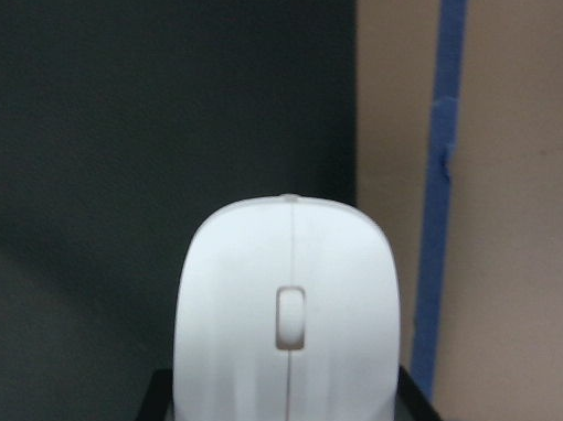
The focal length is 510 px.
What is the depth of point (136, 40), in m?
0.19
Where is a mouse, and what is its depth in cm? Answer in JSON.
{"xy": [287, 332], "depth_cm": 12.9}
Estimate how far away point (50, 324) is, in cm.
19.9
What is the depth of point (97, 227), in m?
0.19
